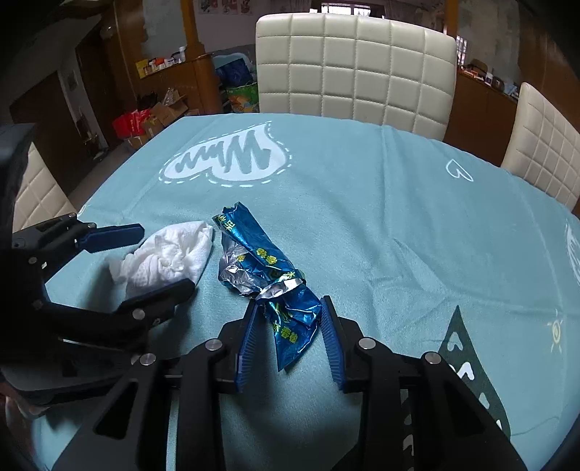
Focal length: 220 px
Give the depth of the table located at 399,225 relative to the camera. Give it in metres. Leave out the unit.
0.162

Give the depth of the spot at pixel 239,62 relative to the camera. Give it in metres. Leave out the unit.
1.780

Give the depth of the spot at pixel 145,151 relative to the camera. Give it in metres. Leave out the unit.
0.289

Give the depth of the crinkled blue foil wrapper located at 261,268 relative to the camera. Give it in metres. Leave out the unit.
0.115

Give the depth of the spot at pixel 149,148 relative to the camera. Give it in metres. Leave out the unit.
0.293

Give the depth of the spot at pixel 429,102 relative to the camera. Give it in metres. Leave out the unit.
0.288

